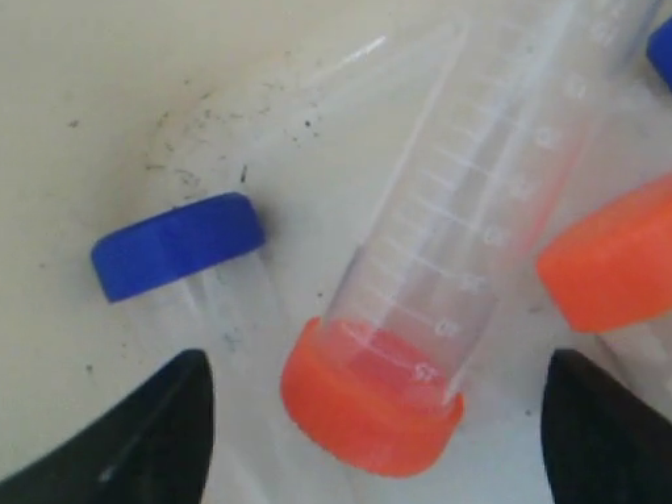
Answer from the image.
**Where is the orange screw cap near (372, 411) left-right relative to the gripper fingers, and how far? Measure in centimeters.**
left by 0.2 cm

